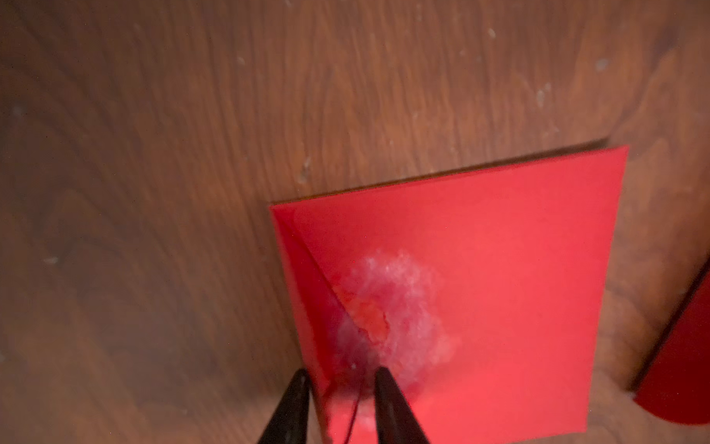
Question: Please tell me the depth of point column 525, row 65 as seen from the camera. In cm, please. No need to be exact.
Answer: 8 cm

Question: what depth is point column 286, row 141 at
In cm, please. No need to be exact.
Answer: 8 cm

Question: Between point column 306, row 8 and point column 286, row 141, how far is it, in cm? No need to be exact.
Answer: 3 cm

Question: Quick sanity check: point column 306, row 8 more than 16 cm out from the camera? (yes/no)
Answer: no

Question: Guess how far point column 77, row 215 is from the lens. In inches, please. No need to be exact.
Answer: 3 in

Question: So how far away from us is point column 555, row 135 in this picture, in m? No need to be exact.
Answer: 0.09 m

